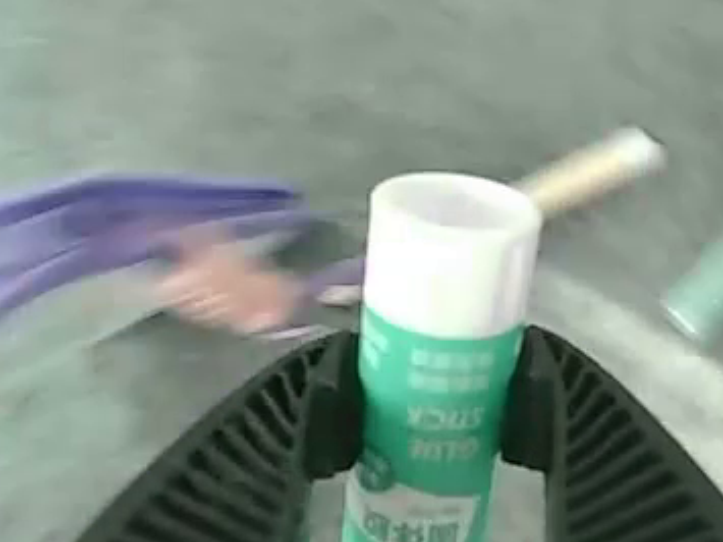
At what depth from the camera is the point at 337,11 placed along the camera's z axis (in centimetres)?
39.0

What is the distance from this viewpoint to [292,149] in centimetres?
38.3

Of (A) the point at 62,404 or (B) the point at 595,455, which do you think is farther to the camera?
(A) the point at 62,404

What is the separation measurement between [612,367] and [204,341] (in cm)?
15.9

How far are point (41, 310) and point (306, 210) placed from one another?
0.115 metres

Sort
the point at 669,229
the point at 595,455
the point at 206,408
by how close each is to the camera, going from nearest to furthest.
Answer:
the point at 595,455, the point at 669,229, the point at 206,408

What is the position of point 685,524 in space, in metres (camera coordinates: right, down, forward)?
(0.033, 0.026, 0.092)

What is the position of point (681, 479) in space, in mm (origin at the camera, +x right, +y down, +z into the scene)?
(35, 23, 98)

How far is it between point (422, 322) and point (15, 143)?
1.130 feet

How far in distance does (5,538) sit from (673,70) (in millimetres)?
313

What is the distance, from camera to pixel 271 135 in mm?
387

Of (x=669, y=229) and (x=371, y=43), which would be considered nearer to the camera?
(x=669, y=229)

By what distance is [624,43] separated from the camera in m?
0.351

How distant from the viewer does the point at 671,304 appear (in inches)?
12.84

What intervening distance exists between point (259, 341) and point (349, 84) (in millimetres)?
110

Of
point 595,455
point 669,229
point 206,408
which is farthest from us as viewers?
point 206,408

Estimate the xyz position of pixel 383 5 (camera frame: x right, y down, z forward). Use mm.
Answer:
(9, -112, 385)

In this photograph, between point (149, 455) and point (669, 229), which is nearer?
point (669, 229)

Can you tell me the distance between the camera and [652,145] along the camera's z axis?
1.114ft

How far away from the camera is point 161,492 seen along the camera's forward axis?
0.099 metres

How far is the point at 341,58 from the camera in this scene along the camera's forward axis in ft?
1.264

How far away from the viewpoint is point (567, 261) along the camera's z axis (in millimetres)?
341
